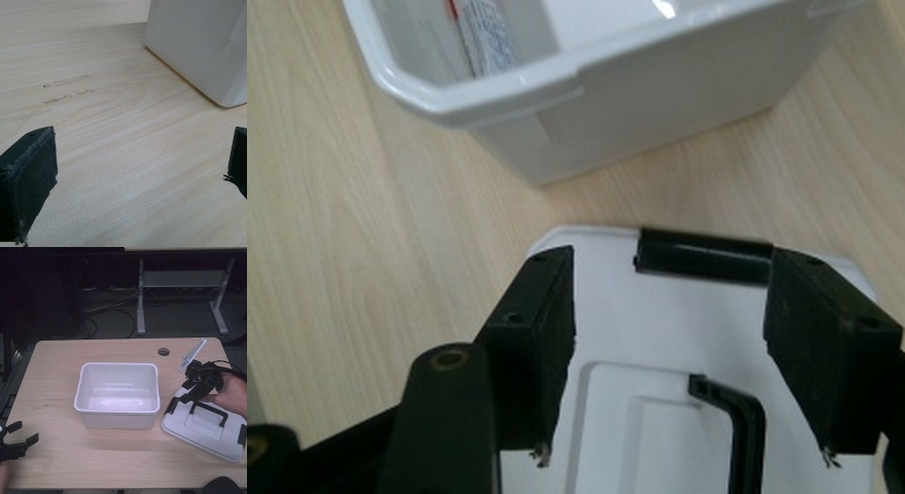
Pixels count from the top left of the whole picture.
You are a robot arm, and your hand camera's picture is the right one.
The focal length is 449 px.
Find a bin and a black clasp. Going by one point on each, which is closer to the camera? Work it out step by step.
Bin: at (603, 93), depth ~ 14.2 cm
Black clasp: at (706, 254), depth ~ 21.7 cm
Compare the depths: 14.2 < 21.7
Closer: bin
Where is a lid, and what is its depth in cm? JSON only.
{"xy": [644, 348], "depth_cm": 23.2}
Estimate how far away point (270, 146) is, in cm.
24.8
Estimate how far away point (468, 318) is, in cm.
24.0
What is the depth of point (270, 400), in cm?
23.3
